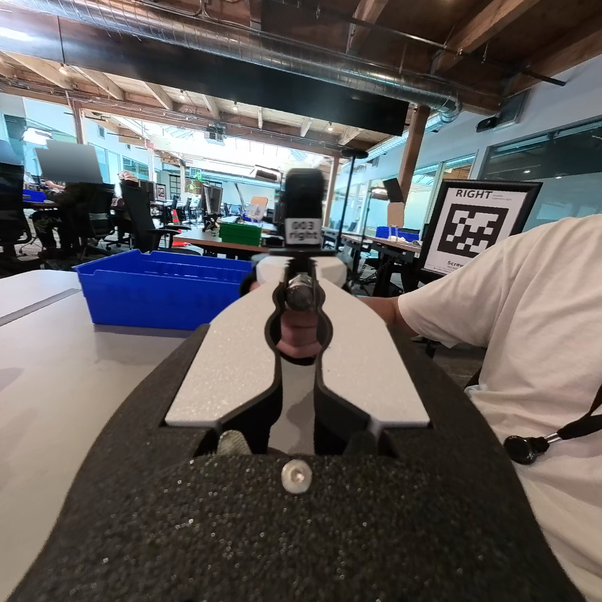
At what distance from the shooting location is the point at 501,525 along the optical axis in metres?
0.046

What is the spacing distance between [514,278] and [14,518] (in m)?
0.586

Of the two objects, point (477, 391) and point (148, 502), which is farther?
point (477, 391)

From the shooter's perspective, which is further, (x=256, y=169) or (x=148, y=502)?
(x=256, y=169)

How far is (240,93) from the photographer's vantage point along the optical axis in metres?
3.560

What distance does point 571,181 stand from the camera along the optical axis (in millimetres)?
3014

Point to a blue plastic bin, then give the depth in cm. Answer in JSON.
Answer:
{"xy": [156, 293], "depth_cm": 42.8}

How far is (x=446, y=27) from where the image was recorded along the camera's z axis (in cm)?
292.2

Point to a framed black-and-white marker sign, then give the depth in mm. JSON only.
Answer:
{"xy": [472, 224], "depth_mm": 767}

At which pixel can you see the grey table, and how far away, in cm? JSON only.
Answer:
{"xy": [49, 358], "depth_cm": 34.2}

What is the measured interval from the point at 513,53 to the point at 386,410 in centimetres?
499.0

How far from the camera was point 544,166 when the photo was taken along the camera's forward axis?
324.1 centimetres

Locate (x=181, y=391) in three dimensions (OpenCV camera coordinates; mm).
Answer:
(-33, 25, 69)

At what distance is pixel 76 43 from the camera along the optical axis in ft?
10.280

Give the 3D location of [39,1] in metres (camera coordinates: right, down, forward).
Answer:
(-2.689, -3.079, 2.593)

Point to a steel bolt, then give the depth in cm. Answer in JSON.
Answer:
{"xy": [298, 298], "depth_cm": 13.4}

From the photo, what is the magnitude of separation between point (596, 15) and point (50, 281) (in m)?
4.913

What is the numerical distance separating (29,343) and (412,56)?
183.19 inches

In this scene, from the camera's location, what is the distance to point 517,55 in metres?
3.104

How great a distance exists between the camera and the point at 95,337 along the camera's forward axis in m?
0.404

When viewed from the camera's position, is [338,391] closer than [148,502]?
No
